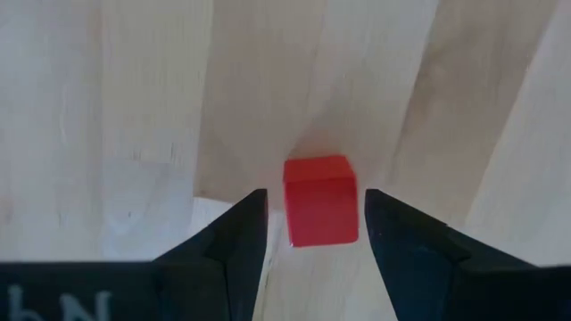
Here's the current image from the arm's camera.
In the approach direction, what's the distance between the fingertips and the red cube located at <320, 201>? Approx. 0.8 centimetres
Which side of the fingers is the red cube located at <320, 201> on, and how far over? Right by 0.4 centimetres
